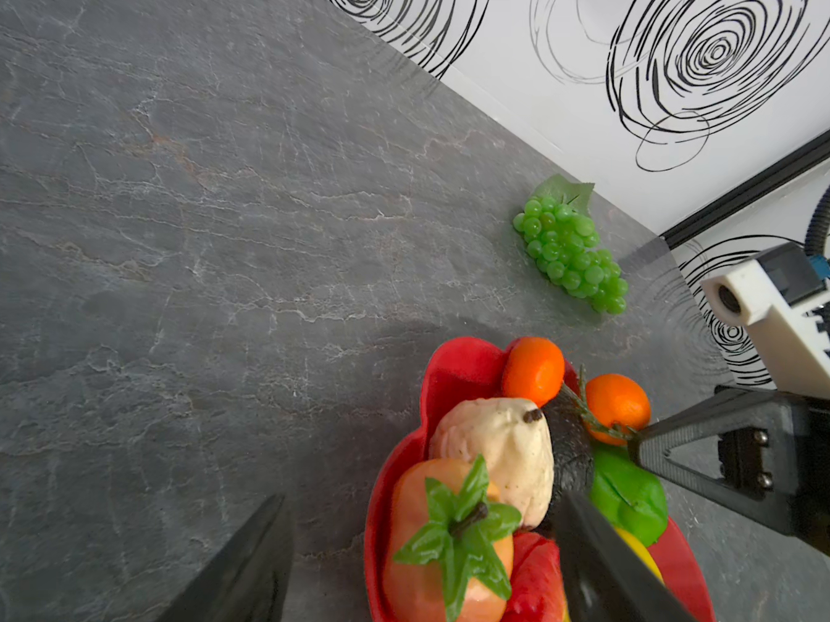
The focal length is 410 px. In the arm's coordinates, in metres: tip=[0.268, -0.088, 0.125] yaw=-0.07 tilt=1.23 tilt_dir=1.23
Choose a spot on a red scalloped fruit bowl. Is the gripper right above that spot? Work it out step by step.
Red scalloped fruit bowl: pixel (466, 365)
Going straight down, the gripper lands at: (244, 567)
Gap right in the picture ≈ 0.091 m
Gap up in the picture ≈ 0.096 m
Picture right, in the arm's axes = (cos(yaw), sin(yaw)) = (cos(-0.07), sin(-0.07)) = (0.998, -0.070)
Picture up, in the arm's axes = (-sin(yaw), cos(yaw)) = (0.070, 0.998)
Move = gap right × picture right + gap up × picture up = 0.091 × (0.998, -0.070) + 0.096 × (0.070, 0.998) = (0.098, 0.089) m
Goal = tip + move = (0.268, -0.088) + (0.098, 0.089) = (0.366, 0.001) m
Length of the move = √(0.098² + 0.089²) = 0.132 m
Lined up (within 0.02 m)? 0.132 ≥ 0.02, so no
